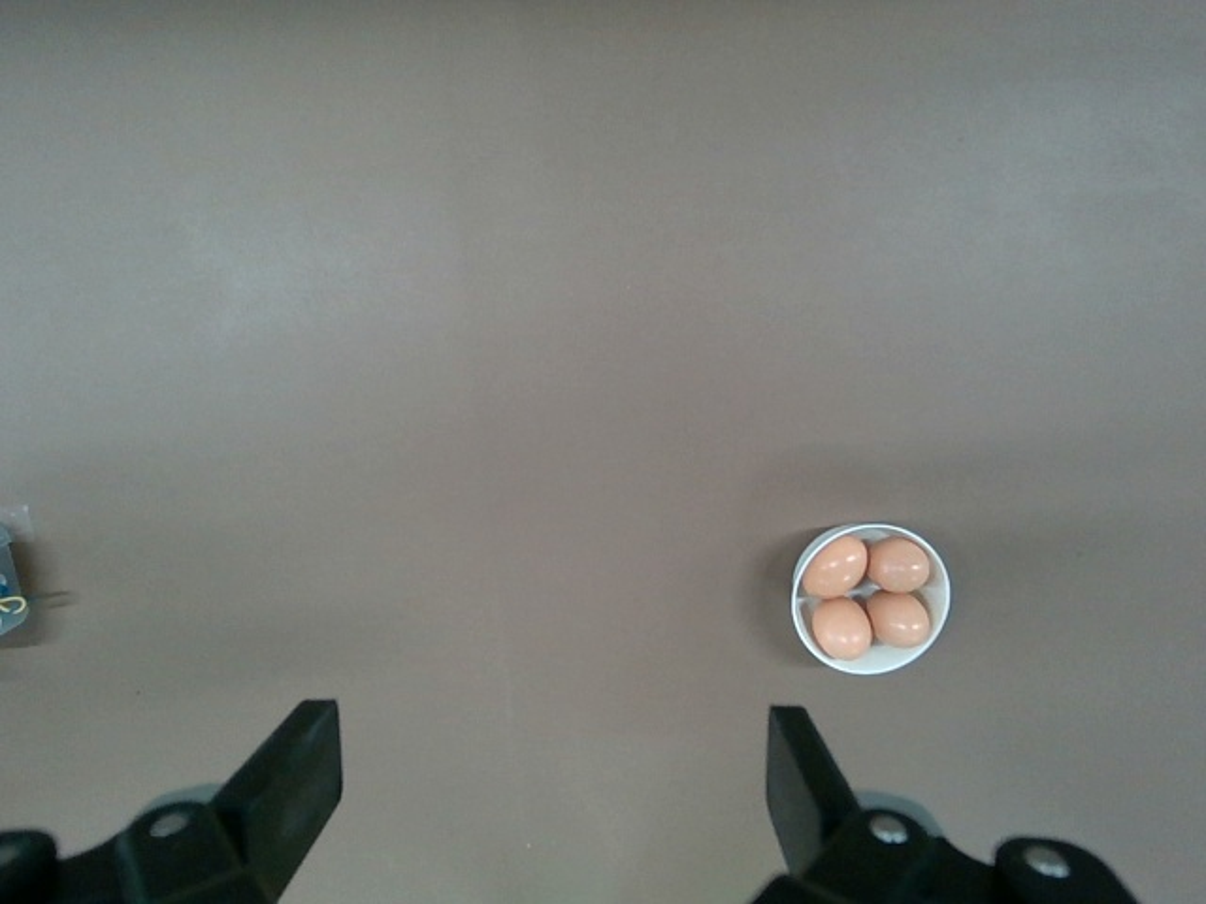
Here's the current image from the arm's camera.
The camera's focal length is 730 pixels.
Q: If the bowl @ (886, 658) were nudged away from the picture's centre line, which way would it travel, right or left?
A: Right
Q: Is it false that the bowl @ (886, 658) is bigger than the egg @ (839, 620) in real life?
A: No
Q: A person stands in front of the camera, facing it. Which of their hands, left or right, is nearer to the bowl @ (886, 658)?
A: Left
